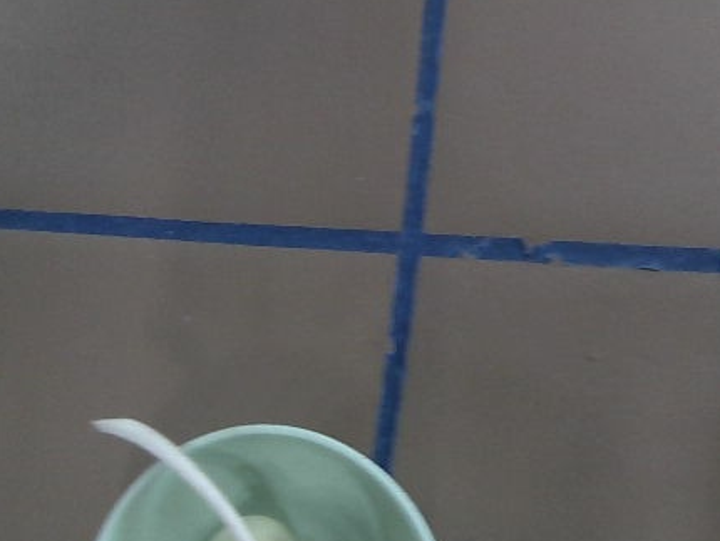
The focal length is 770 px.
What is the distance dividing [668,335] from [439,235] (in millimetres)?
102

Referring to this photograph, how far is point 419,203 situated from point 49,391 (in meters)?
0.193

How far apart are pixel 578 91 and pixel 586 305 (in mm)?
91

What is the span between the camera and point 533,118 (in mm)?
329

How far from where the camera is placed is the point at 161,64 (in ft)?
1.254

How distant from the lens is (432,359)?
1.056ft

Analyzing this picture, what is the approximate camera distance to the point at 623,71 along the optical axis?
322 millimetres

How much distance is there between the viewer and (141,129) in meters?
0.379

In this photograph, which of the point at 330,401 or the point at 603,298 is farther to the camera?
the point at 330,401

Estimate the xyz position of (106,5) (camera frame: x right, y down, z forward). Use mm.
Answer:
(-126, -132, 397)

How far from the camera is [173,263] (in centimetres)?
36.2

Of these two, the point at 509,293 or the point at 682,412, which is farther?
the point at 509,293

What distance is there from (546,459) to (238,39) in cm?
23.7

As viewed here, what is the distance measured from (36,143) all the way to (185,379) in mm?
145

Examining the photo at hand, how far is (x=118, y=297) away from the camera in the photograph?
36.6 cm

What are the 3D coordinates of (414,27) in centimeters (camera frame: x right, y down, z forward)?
(2.5, -10.9, 35.0)

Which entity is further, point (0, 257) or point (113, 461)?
point (0, 257)

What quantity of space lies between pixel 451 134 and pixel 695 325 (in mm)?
128

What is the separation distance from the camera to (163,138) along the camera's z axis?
1.229 feet

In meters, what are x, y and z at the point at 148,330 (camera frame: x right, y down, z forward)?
(-0.097, 0.028, 0.359)

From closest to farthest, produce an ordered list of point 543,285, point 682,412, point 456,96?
1. point 682,412
2. point 543,285
3. point 456,96

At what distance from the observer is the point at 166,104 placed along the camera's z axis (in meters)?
0.377

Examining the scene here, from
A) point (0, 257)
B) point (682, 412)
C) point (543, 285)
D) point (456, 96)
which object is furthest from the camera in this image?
point (0, 257)
